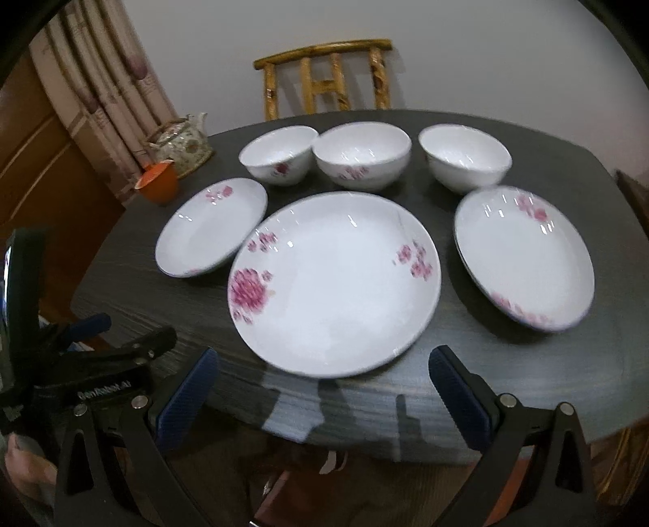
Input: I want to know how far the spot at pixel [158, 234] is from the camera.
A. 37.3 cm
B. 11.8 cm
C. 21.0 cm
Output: A
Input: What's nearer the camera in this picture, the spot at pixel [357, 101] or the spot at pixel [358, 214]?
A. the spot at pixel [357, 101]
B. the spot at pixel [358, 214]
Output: B
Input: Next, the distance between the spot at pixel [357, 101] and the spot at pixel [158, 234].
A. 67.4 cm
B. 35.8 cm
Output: A
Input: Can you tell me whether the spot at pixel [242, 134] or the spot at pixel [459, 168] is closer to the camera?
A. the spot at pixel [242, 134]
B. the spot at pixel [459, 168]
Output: B
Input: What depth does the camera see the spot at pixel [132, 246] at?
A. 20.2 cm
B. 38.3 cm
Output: B
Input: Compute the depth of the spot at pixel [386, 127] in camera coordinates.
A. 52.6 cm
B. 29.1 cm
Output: B
